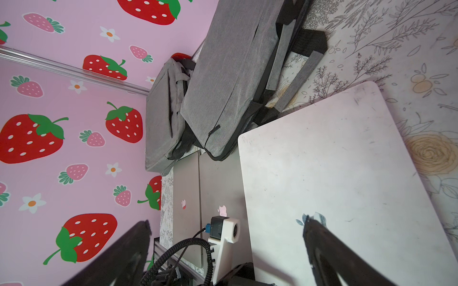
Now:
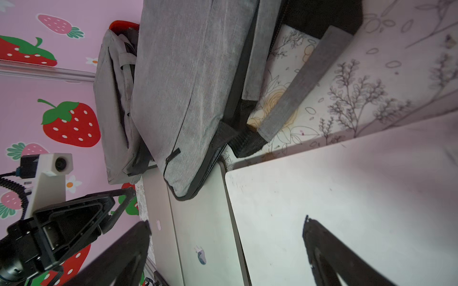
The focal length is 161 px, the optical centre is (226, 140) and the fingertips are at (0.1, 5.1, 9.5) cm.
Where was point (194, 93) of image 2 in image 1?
[234, 88]
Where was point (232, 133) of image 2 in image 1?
[258, 106]
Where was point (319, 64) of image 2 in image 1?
[308, 68]
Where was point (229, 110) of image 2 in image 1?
[257, 95]
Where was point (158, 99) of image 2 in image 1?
[207, 97]
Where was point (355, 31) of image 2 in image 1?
[324, 53]
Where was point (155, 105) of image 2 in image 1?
[204, 101]
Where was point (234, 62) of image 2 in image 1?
[263, 67]
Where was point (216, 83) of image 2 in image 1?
[251, 80]
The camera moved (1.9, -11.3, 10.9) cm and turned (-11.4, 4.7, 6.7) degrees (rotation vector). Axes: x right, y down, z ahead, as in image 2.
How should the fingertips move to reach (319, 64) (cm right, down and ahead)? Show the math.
In image 1: (308, 68)
Lens distortion: small, but non-square pixels can throw off triangulation
Depth by eye ≈ 13.0 cm
Right of the camera ≈ 7.5 cm
Down from the camera ≈ -5.7 cm
From the fingertips = (right, down, depth) - fingertips = (7.5, -5.7, 13.0) - (0.1, 5.1, 9.5) = (7.4, -10.8, 3.5) cm
Between the fingers? no
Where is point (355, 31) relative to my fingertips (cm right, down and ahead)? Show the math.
In image 1: (324, 53)
Lens distortion: small
Without the rotation = (324, 53) rotated by (11.4, -4.7, -6.7) degrees = (306, 0)
Shift in x = 306 - 355 = -49 px
Pixels from centre = 306 - 226 = 80 px
Depth = (focal length × move right - pixels from centre × move ahead) / shift = (161 × 1.9 - 80 × 10.9) / (-49) = (305.9 - 872) / (-49) = -566.1 / (-49) = 11.6 cm
Right of the camera ≈ 9.4 cm
Down from the camera ≈ -7.3 cm
From the fingertips = (right, down, depth) - fingertips = (9.4, -7.3, 11.6) - (0.1, 5.1, 9.5) = (9.3, -12.4, 2.1) cm
Between the fingers? no
